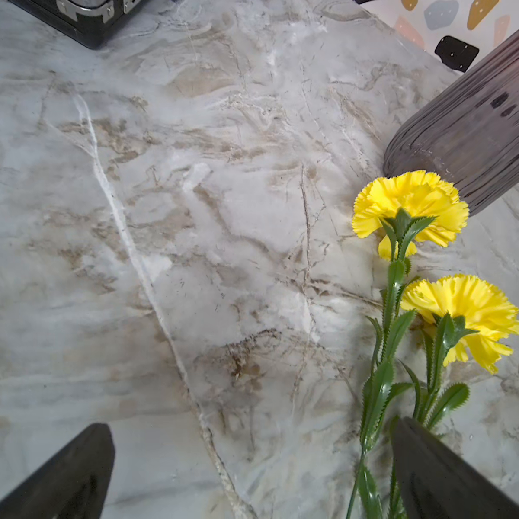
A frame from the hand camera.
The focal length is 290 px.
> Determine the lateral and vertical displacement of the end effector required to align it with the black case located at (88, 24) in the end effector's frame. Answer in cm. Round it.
Left 12 centimetres / up 14 centimetres.
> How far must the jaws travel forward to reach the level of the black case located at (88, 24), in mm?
195 millimetres.
